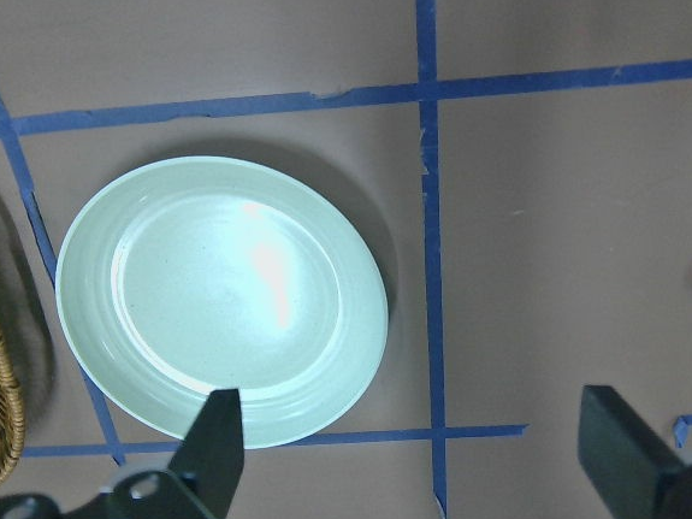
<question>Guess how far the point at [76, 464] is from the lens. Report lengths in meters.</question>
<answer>0.43</answer>
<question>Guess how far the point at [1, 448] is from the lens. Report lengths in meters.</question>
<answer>0.39</answer>
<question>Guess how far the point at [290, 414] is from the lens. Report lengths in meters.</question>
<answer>0.38</answer>
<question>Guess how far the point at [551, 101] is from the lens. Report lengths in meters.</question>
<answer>0.30</answer>
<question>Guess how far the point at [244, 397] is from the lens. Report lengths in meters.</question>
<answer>0.38</answer>
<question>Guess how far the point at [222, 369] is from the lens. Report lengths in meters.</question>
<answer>0.38</answer>
